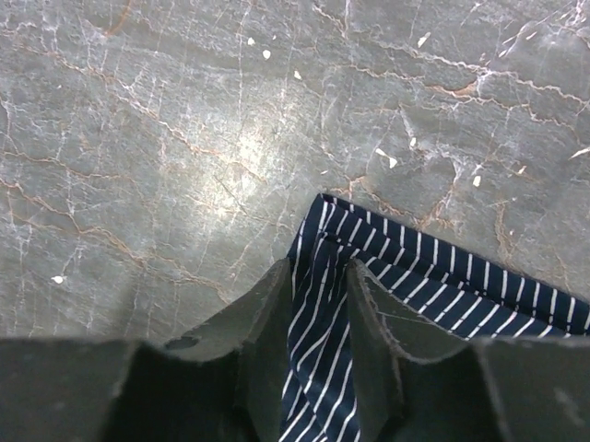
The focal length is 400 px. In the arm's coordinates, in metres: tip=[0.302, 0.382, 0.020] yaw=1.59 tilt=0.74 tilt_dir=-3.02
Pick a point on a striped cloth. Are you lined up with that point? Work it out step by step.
Striped cloth: at (475, 298)
Going straight down, the gripper lands at: (320, 262)
Error right in the picture ≈ 0.060 m
Error up in the picture ≈ -0.012 m
Picture right, in the arm's axes = (cos(yaw), sin(yaw)) = (cos(1.59), sin(1.59)) = (-0.019, 1.000)
Picture up, in the arm's axes = (-sin(yaw), cos(yaw)) = (-1.000, -0.019)
Move = error right * picture right + error up * picture up = 0.060 * (-0.019, 1.000) + (-0.012) * (-1.000, -0.019) = (0.011, 0.060) m
Target = tip + move = (0.302, 0.382) + (0.011, 0.060) = (0.313, 0.442) m
Length of the move = sqrt(0.011^2 + 0.060^2) = 0.061 m
Lined up (within 0.02 m)? 0.061 >= 0.02, so no
